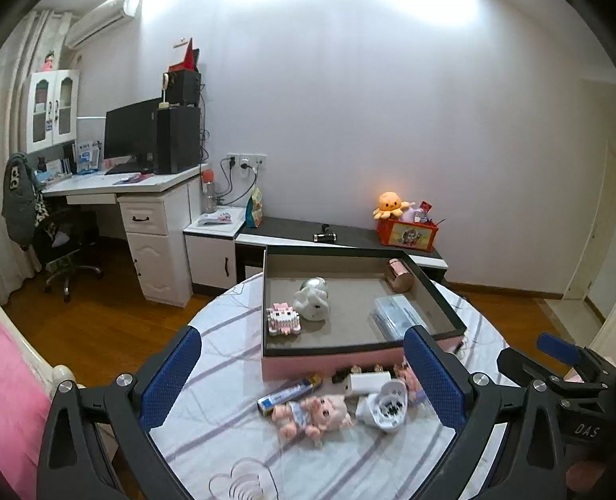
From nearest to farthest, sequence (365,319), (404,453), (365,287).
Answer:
(404,453), (365,319), (365,287)

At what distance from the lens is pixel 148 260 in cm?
111.6

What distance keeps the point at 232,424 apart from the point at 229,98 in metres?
1.524

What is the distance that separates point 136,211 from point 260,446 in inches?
46.65

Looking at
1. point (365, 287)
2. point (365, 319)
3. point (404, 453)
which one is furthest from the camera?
point (365, 287)

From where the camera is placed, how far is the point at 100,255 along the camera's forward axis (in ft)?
5.062

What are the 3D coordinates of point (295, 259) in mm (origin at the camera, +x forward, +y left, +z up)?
(453, 22, -17)

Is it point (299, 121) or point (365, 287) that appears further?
point (299, 121)

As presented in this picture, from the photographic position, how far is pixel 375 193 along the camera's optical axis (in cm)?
143.8

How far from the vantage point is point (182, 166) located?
115.6cm

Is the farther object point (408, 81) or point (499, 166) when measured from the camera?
point (499, 166)

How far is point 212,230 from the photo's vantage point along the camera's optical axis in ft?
3.973

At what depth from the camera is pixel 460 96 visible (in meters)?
1.086

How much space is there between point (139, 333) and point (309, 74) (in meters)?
1.711

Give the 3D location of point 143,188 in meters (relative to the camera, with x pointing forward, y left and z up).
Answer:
(0.925, 0.758, 0.293)

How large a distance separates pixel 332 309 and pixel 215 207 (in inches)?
50.03

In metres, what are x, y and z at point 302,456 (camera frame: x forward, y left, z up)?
(0.177, 0.004, -0.202)

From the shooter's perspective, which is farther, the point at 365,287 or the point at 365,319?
the point at 365,287

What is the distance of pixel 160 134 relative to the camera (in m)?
0.988

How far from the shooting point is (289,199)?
4.886 ft

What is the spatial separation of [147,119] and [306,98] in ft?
3.191

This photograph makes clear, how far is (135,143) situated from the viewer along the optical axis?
1.165 meters

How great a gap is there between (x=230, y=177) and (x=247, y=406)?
4.640 ft
